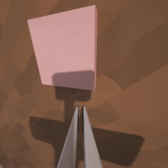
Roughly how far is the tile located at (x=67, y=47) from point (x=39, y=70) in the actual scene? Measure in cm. 4.8
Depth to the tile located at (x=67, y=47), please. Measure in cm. 7.8
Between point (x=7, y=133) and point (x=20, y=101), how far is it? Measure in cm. 18.6
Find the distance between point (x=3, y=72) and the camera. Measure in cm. 14.4
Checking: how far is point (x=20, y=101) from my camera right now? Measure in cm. 15.8
